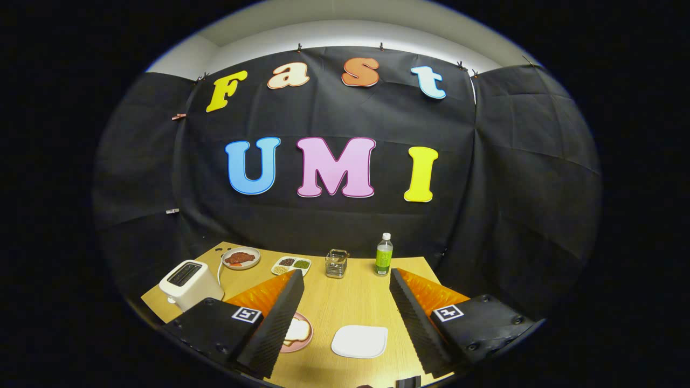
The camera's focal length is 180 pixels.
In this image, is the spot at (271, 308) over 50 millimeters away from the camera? Yes
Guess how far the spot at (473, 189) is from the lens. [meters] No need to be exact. 0.82 meters
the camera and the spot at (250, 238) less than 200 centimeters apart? Yes
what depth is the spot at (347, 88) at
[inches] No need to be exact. 29 inches
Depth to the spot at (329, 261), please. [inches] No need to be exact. 26 inches
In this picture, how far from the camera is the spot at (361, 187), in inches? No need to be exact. 33 inches
